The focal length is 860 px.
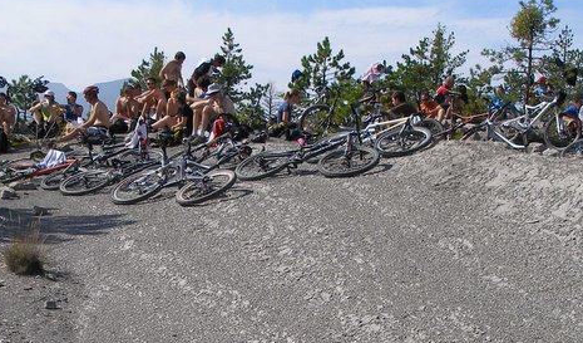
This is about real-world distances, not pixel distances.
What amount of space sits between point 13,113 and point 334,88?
7437 millimetres

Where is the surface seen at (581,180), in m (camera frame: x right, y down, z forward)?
(3.25, 0.11, 10.01)

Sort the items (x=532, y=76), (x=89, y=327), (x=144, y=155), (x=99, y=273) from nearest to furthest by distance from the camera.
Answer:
(x=89, y=327)
(x=99, y=273)
(x=144, y=155)
(x=532, y=76)

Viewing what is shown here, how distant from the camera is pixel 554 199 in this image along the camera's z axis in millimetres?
9924

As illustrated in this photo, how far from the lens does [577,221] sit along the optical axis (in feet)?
30.7

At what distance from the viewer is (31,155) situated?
54.9 ft

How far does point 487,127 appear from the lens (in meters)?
13.3

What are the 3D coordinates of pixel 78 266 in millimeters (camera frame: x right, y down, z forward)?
(-2457, 1096, 9792)

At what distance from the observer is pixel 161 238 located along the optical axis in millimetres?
10661

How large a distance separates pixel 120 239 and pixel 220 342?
12.3 feet

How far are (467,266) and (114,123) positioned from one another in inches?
453

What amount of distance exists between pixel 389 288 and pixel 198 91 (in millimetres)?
8733

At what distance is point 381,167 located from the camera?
1215 centimetres

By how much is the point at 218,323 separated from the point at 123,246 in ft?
9.79

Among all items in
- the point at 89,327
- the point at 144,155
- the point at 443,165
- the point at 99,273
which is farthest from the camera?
the point at 144,155

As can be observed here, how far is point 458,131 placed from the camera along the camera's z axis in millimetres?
14222

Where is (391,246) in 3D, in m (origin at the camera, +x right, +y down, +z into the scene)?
(1.07, 0.81, 9.31)

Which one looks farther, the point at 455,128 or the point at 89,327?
the point at 455,128

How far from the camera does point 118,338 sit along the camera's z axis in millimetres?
7565

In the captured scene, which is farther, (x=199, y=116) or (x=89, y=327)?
(x=199, y=116)

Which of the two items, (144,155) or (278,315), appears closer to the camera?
(278,315)

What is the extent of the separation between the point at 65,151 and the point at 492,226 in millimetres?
10528

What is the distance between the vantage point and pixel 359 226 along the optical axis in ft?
32.6
